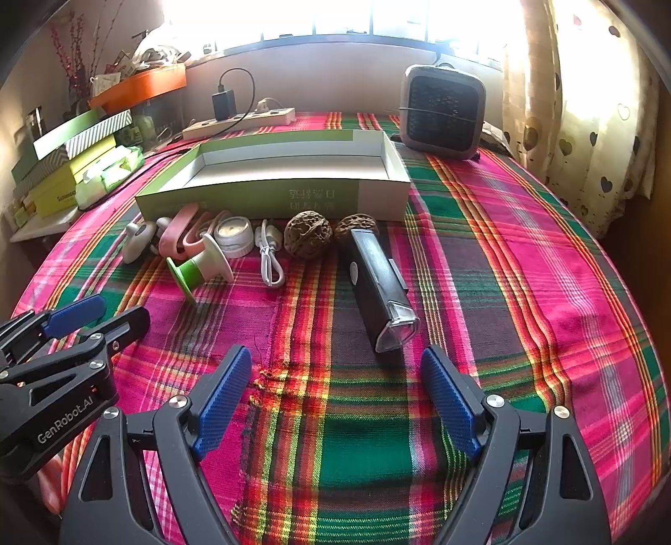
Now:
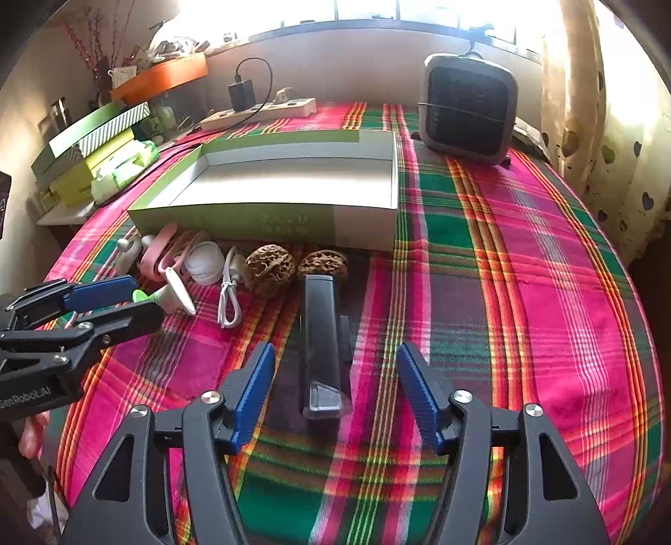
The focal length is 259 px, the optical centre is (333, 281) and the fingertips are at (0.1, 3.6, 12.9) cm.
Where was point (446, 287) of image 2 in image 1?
[453, 245]
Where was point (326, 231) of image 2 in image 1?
[349, 206]
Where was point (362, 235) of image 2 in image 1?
[381, 207]
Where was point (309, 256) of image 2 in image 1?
[345, 219]
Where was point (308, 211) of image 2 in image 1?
[336, 185]
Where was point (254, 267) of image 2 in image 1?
[299, 228]
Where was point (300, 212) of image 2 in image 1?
[328, 187]
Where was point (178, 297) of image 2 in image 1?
[220, 260]
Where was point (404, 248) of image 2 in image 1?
[411, 219]
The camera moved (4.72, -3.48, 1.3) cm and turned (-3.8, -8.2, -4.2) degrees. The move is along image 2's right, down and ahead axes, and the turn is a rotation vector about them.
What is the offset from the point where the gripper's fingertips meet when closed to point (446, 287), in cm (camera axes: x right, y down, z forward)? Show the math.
In image 1: (453, 245)
Lens distortion: too large to triangulate
Depth ≈ 15.0 cm
Right of the camera ≈ 7.0 cm
Down from the camera ≈ 0.4 cm
From the fingertips = (right, down, depth) − fingertips = (7.0, 0.4, 15.0) − (0.1, 3.6, 12.9) = (6.9, -3.2, 2.1) cm
Would the fingertips close on that exact spot? no
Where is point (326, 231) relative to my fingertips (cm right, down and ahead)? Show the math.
In image 1: (349, 206)
Lens distortion: small
Without the rotation = (349, 206) rotated by (3.8, 8.2, 4.2) degrees = (394, 188)
Parallax in x = 394 − 326 = 68 px
Pixels from centre = 394 − 333 = 61 px
Depth = (focal length × move right − pixels from centre × move ahead) / parallax = (259 × 4.72 − 61 × 1.3) / 68 = (1222.48 − 79.3) / 68 = 1143.18 / 68 = 16.8 cm
Right of the camera = (x − centre x) × depth / focal length = (326 − 333) × 16.8 / 259 = -0.5 cm
Down from the camera = (y − centre y) × depth / focal length = (231 − 281) × 16.8 / 259 = -3.2 cm
From the fingertips = (right, down, depth) − fingertips = (-0.5, -3.2, 16.8) − (0.1, 3.6, 12.9) = (-0.6, -6.8, 3.9) cm
Would the fingertips close on that exact spot? no
